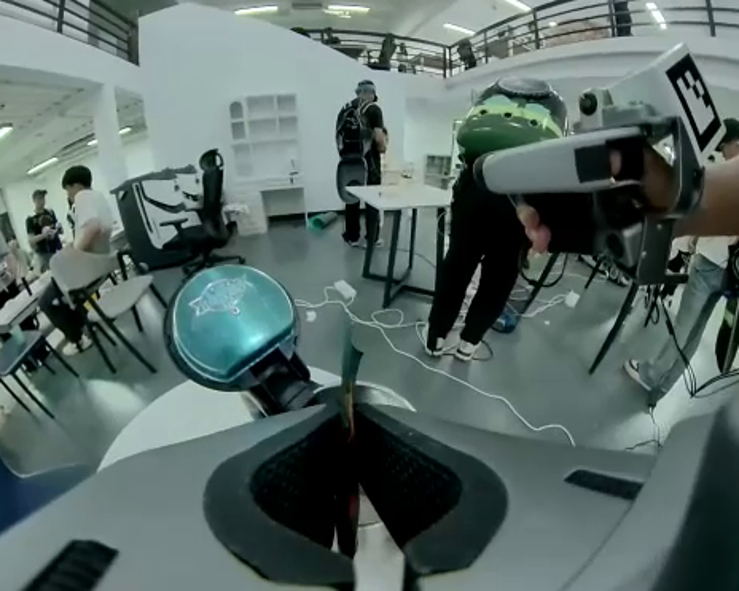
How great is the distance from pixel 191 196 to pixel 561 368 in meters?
4.424

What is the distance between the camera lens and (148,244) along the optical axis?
2.204 meters

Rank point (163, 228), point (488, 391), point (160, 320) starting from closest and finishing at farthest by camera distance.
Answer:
point (488, 391) → point (160, 320) → point (163, 228)

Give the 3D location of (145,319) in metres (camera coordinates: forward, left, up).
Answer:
(1.604, 1.944, -0.229)

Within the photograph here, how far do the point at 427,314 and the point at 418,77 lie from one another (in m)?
5.740

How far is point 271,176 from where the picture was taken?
3.337 m

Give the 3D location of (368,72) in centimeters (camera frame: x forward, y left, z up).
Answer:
(313.3, -7.0, 370.7)

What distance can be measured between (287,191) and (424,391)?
358.4 centimetres

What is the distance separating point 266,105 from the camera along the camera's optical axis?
9.151ft

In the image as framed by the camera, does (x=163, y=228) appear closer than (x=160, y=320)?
No

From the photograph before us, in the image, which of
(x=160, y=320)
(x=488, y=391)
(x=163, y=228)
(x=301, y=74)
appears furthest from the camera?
(x=301, y=74)

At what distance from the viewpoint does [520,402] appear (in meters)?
1.160

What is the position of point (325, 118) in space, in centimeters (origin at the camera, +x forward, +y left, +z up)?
(321.7, 64.0, 278.5)

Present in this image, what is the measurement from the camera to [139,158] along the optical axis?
396.6 centimetres

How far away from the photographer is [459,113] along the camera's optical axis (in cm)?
522.6

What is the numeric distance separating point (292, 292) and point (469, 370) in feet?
4.958

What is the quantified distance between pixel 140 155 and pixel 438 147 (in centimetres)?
767.1

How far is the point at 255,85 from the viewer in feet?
8.556

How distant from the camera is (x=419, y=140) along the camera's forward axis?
5249mm

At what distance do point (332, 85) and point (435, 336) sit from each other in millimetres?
3990

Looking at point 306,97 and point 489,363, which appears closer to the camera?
point 489,363

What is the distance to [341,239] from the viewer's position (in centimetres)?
314.3
